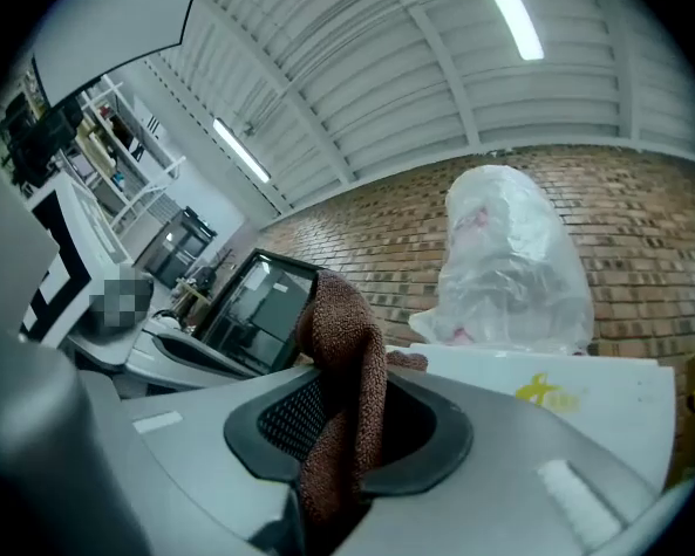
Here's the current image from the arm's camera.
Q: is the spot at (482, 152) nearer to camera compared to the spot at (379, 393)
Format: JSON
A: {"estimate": false}
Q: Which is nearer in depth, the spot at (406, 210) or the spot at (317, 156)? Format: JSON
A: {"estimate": "spot at (406, 210)"}
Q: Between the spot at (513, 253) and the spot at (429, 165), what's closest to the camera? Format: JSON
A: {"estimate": "spot at (513, 253)"}
